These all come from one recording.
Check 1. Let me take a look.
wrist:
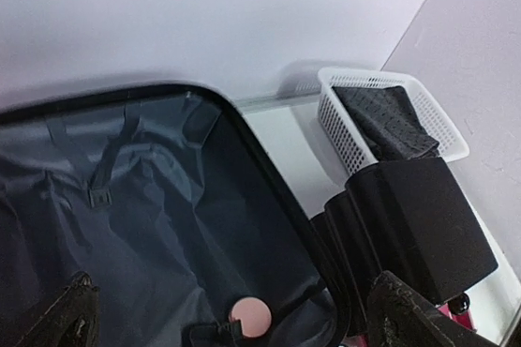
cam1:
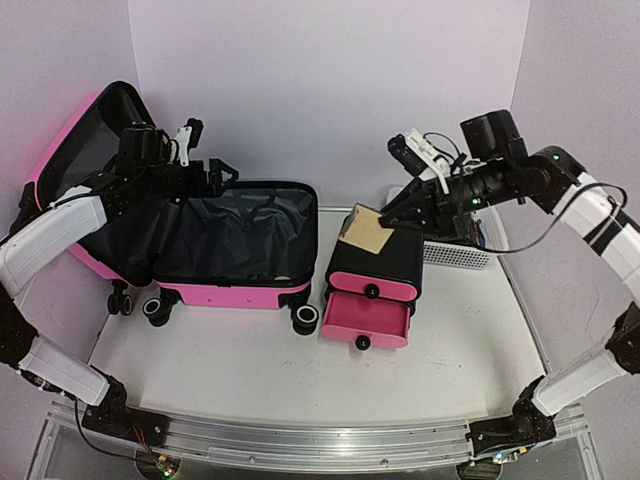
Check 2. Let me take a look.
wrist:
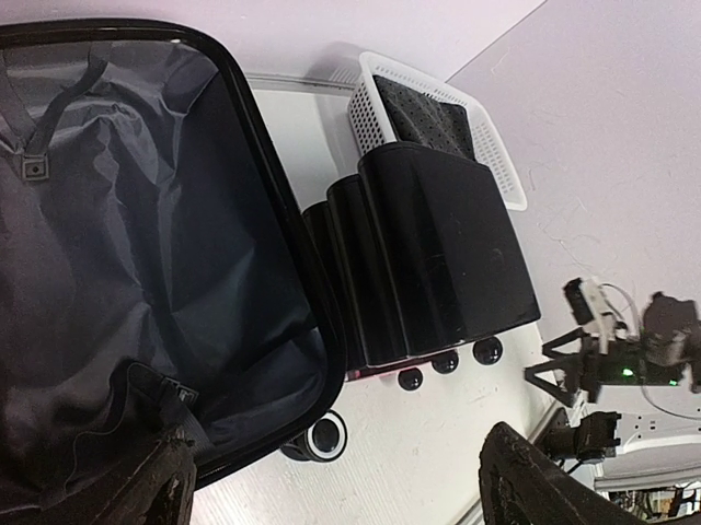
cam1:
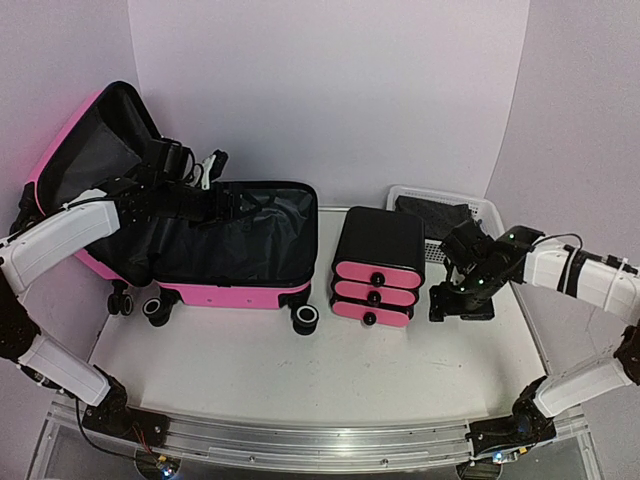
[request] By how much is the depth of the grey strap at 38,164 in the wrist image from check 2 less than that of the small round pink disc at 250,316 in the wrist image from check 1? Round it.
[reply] 3 inches.
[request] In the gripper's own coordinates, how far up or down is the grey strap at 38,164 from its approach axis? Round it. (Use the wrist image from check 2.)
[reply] 2 inches up.
